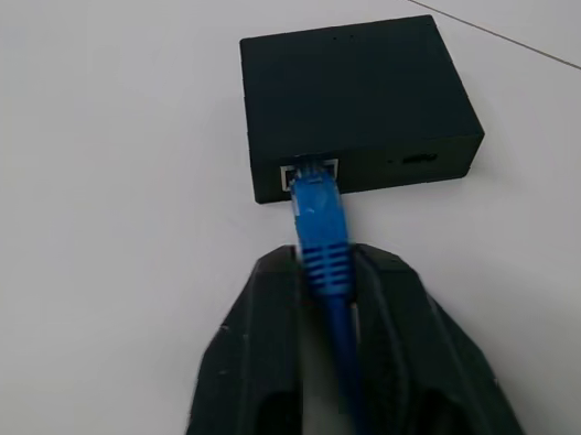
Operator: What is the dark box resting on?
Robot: A plain white surface.
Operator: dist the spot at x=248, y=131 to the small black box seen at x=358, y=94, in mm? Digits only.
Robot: 29
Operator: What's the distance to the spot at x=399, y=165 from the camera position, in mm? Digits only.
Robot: 108
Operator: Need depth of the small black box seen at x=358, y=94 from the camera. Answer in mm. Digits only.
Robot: 109
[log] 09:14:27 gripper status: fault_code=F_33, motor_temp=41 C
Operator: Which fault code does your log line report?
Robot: The log line reports fault code F_33.
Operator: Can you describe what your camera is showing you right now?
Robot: I see a dark rectangular box resting on a plain white surface, with a blue cable plugged into a port on its front side. My two dark gripper fingers are at the bottom of the view, on either side of the cable. A thin dark line crosses the top right corner.
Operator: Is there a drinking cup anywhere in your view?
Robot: No, there is no drinking cup in view.
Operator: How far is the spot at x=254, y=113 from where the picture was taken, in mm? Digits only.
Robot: 108
